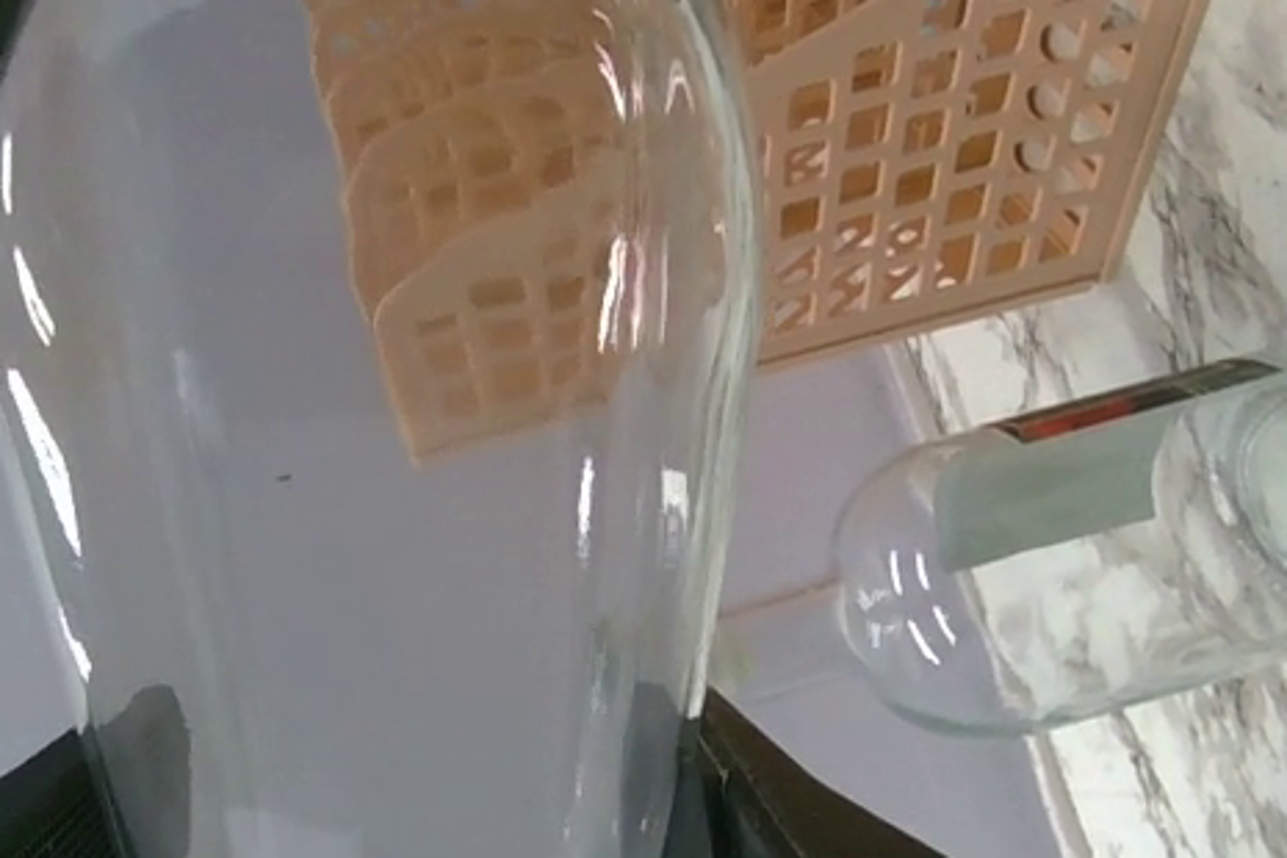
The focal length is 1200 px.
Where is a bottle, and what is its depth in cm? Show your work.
Pixel: (1210, 521)
Opposite edges: (1057, 409), (1138, 702)
Size in pixels = sqrt((1138 - 1057)**2 + (702 - 409)**2) = 304 px
Real size ~ 8.6 cm
Depth = focal length * real size / size in pixels = 1200 * 8.6 / 304 = 33.9 cm
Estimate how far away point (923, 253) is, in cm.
42.4
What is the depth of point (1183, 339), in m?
0.425
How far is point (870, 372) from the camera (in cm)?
68.0
